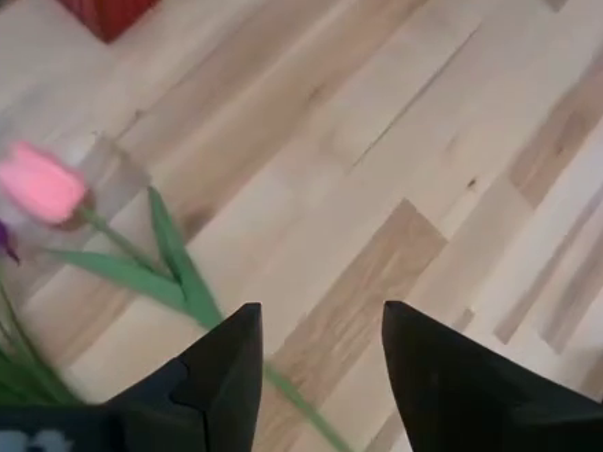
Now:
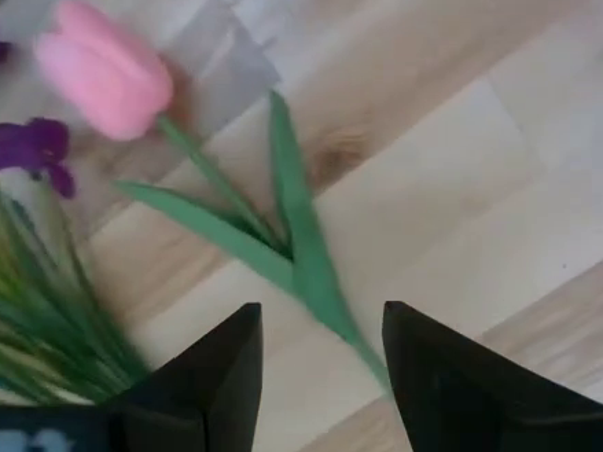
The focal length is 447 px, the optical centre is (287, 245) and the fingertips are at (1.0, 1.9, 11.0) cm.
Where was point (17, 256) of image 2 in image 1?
out of view
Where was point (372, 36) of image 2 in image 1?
[202, 150]
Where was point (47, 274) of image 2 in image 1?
out of view
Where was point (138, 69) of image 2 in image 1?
[66, 176]
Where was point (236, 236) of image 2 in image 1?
[140, 277]
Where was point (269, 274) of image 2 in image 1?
[166, 298]
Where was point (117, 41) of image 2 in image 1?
[50, 161]
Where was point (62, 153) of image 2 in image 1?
[5, 240]
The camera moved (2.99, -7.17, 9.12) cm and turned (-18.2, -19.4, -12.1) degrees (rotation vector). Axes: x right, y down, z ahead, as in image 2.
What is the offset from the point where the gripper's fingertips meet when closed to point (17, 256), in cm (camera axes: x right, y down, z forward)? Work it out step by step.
In image 1: out of view, so can't triangulate
Depth ≈ 17.8 cm
Right of the camera ≈ -10.9 cm
Down from the camera ≈ 0.4 cm
Offset = (right, down, depth) - fingertips = (-10.9, 0.4, 17.8) - (1.0, 1.9, 11.0) = (-11.9, -1.5, 6.8) cm
If I closed now, would that point be between the fingertips? no
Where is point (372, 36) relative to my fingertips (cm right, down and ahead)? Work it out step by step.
In image 1: (202, 150)
Lens distortion: small
With the camera's turn undone = (202, 150) rotated by (18.2, 19.4, 12.1) degrees = (396, -17)
Shift in y = -17 - 36 = -53 px
Pixels from centre = -17 - 245 = -262 px
Depth = (focal length · move down - pixels from centre · move ahead) / shift = (447 · (-7.17) - (-262) · 9.12) / (-53) = (-3204.99 - (-2389.44)) / (-53) = -815.55 / (-53) = 15.4 cm
Right of the camera = (x - centre x) · depth / focal length = (372 - 287) · 15.4 / 447 = 2.9 cm
Down from the camera = (y - centre y) · depth / focal length = (36 - 245) · 15.4 / 447 = -7.2 cm
Offset = (right, down, depth) - fingertips = (2.9, -7.2, 15.4) - (1.0, 1.9, 11.0) = (1.9, -9.1, 4.4) cm
If I closed now, would that point be between the fingertips? no
